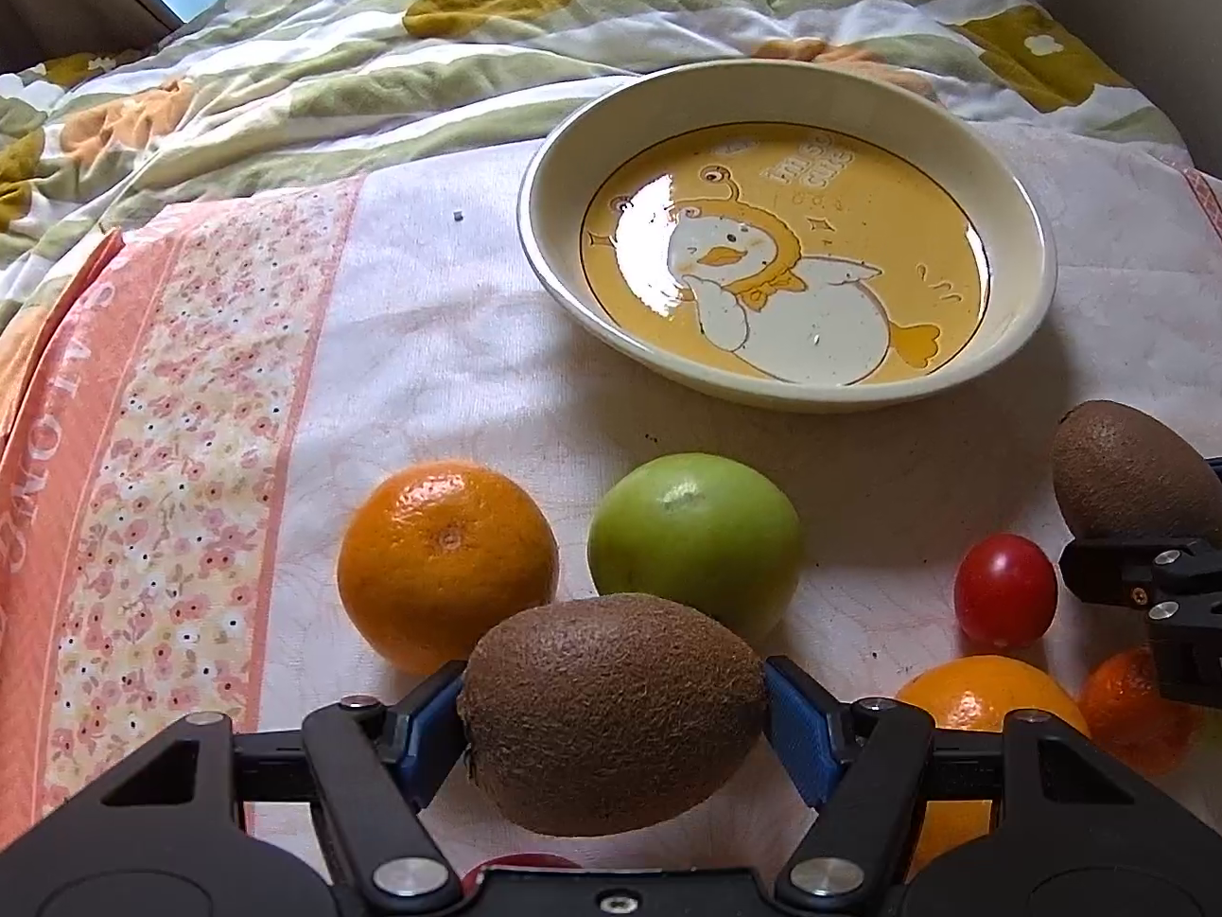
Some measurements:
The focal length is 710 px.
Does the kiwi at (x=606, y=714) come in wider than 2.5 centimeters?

Yep

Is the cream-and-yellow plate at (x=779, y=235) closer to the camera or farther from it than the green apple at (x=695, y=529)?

Farther

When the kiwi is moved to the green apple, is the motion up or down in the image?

Up

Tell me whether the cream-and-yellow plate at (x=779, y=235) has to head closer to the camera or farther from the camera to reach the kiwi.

Closer

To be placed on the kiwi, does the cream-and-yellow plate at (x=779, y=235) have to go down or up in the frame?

Down

